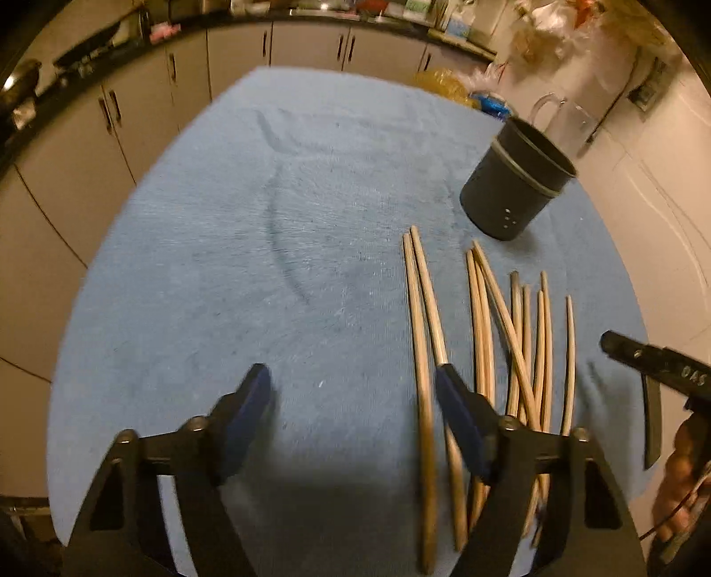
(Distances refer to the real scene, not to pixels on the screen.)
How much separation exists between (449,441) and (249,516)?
0.119 metres

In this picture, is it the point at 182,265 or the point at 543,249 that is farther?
the point at 543,249

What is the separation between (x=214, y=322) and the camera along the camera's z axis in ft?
0.471

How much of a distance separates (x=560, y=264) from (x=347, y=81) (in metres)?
0.425

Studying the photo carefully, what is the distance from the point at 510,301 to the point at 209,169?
0.922ft

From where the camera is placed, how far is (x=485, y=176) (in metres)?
0.200

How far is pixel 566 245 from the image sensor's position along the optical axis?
0.258 m

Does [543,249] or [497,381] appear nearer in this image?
[497,381]

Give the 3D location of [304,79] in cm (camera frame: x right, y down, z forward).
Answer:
(-8.0, -35.3, 33.8)

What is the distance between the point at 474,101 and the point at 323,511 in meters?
1.006

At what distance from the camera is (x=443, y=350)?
0.159 m

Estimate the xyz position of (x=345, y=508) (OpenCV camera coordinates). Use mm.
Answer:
(-4, 111, 110)

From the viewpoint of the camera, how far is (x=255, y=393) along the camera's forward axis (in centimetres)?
9.7

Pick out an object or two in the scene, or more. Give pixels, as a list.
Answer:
- clear glass jug (562, 119)

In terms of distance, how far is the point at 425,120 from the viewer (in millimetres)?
323

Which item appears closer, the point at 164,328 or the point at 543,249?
the point at 164,328

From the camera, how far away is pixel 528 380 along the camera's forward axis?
15.2 centimetres

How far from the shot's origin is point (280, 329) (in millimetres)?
151
